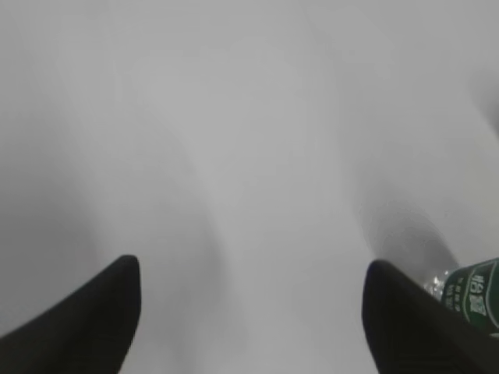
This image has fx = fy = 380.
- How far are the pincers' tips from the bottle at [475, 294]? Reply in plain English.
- 170 mm away.
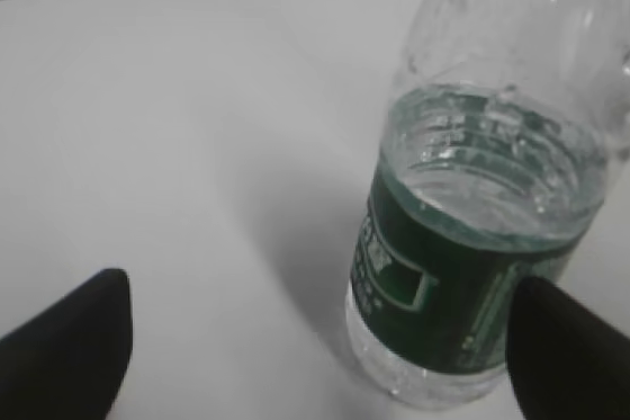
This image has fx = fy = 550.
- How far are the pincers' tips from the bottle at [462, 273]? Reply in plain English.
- 35 mm away.
